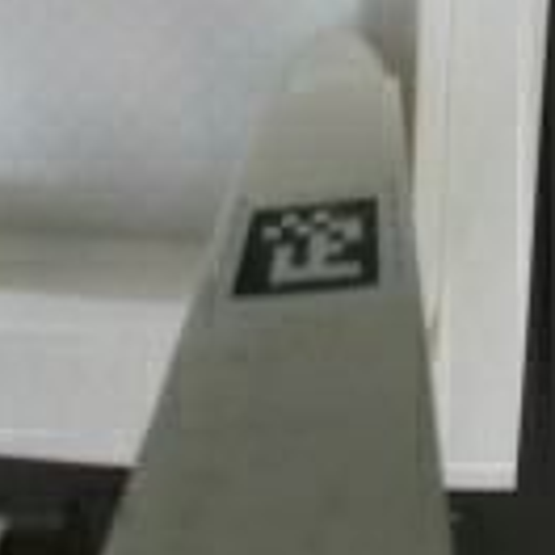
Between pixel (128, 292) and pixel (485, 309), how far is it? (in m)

0.090

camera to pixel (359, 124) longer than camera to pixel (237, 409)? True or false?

True.

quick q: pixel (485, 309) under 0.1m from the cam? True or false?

False.

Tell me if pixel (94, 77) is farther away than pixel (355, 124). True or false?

True.

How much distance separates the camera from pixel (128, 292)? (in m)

0.175

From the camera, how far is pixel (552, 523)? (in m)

0.202

